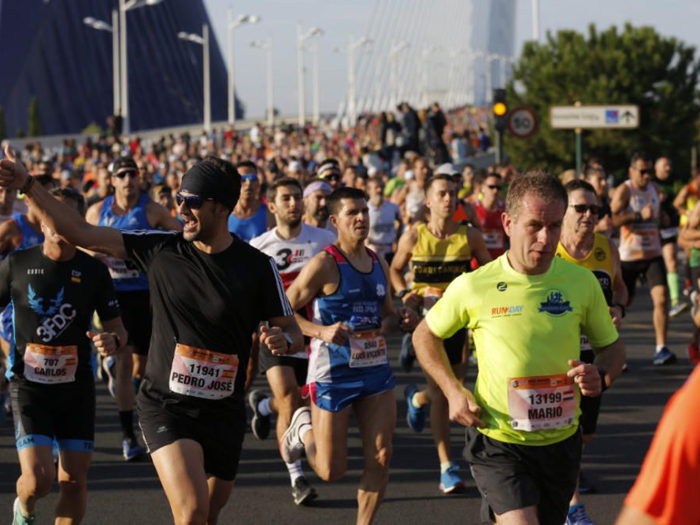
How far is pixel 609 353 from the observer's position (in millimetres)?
4485

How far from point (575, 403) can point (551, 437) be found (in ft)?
0.51

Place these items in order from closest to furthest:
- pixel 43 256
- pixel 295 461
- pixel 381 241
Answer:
1. pixel 43 256
2. pixel 295 461
3. pixel 381 241

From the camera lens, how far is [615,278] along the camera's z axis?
6708 millimetres

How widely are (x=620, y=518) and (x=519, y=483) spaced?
202cm

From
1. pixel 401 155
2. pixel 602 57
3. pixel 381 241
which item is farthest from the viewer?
pixel 602 57

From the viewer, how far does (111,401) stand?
1007 cm

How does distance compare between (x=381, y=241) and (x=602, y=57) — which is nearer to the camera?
(x=381, y=241)

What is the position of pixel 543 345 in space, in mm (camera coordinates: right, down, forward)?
(689, 297, 4296)

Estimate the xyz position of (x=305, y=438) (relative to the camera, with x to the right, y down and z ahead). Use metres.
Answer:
(-0.23, 0.91, 6.29)

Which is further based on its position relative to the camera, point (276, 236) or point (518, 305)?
point (276, 236)

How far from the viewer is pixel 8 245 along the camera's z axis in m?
8.13

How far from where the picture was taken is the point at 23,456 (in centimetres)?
542

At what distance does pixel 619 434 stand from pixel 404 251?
2.06m

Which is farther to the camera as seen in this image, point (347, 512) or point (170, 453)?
point (347, 512)

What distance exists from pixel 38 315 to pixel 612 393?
19.2 ft

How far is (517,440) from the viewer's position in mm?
4335

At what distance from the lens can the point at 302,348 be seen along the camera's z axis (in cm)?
503

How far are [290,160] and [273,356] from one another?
69.2 ft

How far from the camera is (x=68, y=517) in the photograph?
5381mm

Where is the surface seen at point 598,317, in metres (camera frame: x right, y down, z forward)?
(0.92, 0.20, 4.46)

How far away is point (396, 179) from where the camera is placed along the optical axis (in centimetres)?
1834

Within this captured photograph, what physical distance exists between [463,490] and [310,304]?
161 centimetres
